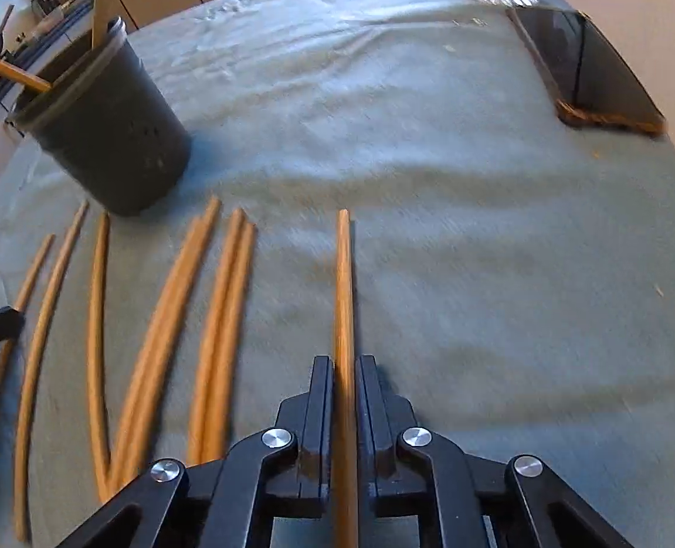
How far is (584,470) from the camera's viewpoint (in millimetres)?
91

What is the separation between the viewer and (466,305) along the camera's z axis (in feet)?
0.426

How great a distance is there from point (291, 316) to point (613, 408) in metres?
0.133

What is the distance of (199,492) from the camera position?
2.53 inches

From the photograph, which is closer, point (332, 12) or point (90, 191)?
point (90, 191)

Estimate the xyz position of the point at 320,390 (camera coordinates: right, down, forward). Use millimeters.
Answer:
(-5, 33, 99)

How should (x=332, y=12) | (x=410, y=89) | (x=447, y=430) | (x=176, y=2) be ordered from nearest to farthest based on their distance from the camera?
1. (x=447, y=430)
2. (x=410, y=89)
3. (x=332, y=12)
4. (x=176, y=2)

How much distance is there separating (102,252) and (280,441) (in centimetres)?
17.6

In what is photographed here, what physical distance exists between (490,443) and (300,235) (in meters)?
0.115

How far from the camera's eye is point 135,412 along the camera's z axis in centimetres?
13.4

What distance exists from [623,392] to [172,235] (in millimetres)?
222

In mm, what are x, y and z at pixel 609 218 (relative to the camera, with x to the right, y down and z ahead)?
(126, -26, 130)

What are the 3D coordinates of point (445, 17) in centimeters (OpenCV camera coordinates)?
(8.8, -20.9, 23.0)

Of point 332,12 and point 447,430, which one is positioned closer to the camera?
point 447,430

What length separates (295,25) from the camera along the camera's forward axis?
0.873ft

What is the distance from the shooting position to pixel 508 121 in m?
0.167

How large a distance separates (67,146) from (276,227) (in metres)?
0.120

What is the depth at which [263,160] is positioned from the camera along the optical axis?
7.39 inches

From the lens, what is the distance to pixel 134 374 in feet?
0.479

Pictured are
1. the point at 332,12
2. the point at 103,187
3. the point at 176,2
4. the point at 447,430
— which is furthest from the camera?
the point at 176,2

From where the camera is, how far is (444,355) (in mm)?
123

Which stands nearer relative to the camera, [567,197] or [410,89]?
[567,197]

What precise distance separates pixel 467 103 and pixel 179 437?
0.221 metres
